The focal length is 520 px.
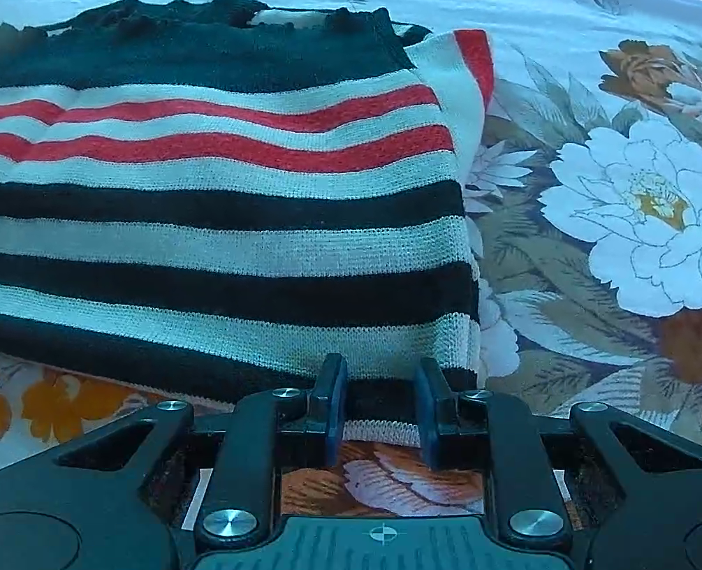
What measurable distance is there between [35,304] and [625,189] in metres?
0.268

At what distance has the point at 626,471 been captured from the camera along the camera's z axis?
65mm

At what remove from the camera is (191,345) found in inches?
6.49

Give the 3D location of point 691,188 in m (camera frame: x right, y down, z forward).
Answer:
(0.180, -0.048, 0.230)

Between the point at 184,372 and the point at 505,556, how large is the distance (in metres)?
0.129

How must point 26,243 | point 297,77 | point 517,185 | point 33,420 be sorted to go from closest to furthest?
point 33,420, point 26,243, point 517,185, point 297,77

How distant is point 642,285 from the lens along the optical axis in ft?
0.627

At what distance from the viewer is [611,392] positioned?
0.530 ft

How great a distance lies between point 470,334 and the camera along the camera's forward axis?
16.3 cm

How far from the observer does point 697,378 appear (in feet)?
0.532

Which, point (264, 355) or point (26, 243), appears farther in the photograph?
point (26, 243)

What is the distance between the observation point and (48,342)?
0.163 metres

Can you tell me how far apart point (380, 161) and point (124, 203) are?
0.107m

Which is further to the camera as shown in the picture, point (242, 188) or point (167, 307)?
point (242, 188)

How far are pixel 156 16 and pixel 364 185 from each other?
0.852 feet

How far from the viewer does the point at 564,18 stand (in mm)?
356

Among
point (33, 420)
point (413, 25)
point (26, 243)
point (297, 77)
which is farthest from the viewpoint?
point (413, 25)

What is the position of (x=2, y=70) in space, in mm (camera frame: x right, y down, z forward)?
(-253, -146, 289)

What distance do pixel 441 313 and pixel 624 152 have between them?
0.540 ft

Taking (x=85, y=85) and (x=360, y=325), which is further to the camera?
(x=85, y=85)

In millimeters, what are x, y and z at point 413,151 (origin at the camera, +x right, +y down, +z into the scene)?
(26, -55, 209)

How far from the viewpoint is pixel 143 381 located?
16.0 centimetres

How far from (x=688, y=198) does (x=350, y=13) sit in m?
0.236
